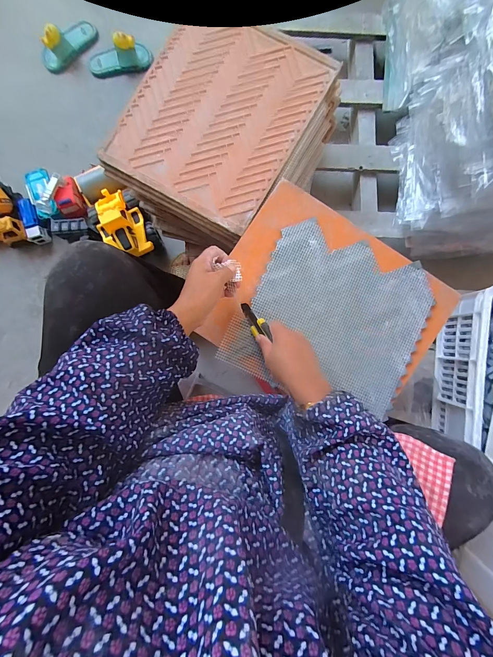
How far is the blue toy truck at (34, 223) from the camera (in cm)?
70.4
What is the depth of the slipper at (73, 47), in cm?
72.0
